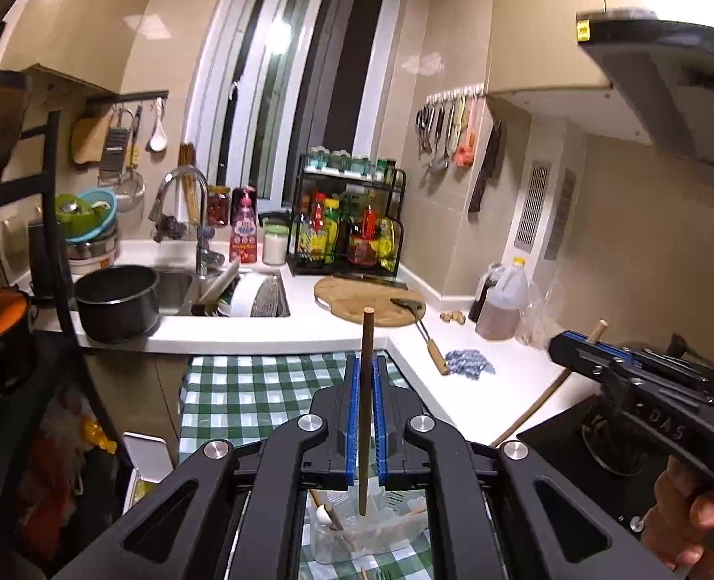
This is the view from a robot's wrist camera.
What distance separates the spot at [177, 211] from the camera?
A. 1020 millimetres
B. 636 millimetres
A
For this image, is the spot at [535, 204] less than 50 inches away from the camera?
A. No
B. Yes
B
